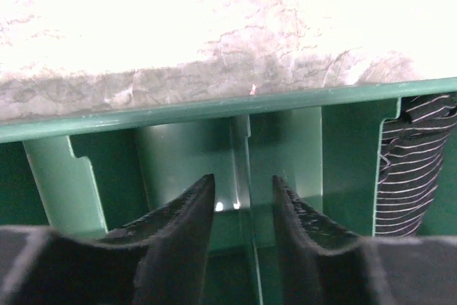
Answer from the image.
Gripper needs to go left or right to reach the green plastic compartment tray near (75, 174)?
Left
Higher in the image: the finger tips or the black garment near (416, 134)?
The black garment near (416, 134)
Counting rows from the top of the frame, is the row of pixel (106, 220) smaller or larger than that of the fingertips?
Larger
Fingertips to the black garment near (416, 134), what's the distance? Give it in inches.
Approximately 3.4in
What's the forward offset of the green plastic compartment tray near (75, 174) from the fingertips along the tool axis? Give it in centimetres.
Approximately 1.2cm
